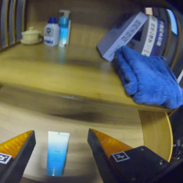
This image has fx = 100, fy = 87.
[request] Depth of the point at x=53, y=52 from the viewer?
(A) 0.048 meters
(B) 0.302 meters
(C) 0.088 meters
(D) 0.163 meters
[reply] B
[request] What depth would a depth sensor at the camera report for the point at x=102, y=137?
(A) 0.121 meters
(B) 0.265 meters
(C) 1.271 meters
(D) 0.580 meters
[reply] A
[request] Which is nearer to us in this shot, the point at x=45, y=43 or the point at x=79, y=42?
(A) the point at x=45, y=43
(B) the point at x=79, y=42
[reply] A
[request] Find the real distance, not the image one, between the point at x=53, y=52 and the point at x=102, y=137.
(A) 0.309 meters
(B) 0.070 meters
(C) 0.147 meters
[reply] A
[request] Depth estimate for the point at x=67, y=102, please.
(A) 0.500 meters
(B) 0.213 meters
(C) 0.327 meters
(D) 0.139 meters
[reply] C
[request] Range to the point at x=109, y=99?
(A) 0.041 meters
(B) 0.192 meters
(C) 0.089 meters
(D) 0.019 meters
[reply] B
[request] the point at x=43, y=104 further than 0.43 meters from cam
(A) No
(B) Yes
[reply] A
